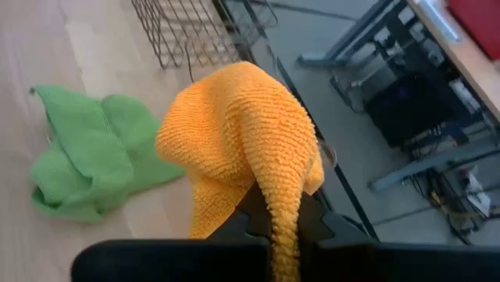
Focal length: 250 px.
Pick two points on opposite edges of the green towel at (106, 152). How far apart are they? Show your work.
Physical size ≈ 14.3 cm
Edge pixels: (106, 96), (107, 212)
Size in pixels = √((107 - 106)² + (212 - 96)²) = 116 px
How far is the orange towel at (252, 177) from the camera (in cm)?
10.1
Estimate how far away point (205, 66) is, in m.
0.484
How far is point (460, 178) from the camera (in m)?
2.400
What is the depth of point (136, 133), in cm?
31.4
